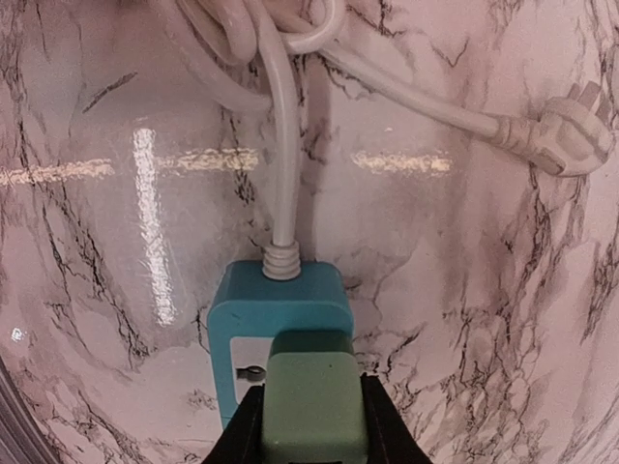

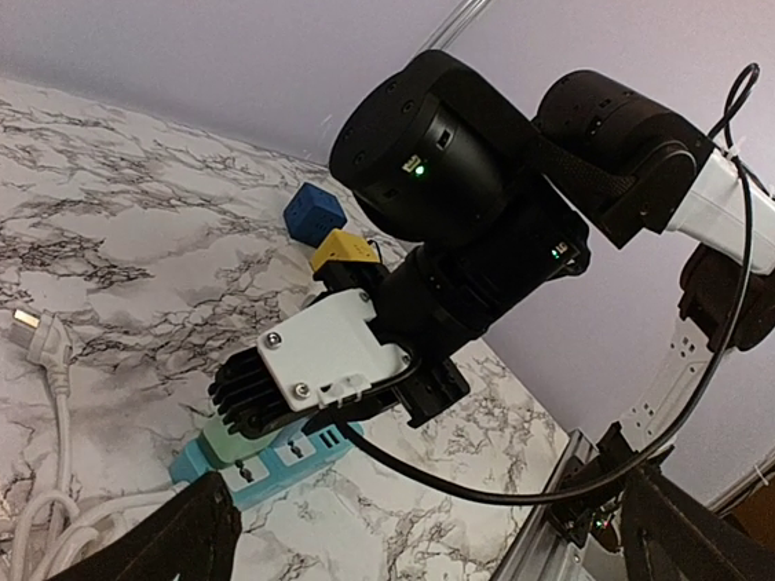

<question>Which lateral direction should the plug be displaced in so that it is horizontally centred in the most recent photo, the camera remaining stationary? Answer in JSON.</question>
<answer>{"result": "right"}</answer>
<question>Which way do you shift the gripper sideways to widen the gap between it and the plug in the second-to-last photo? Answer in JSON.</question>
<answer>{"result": "left"}</answer>
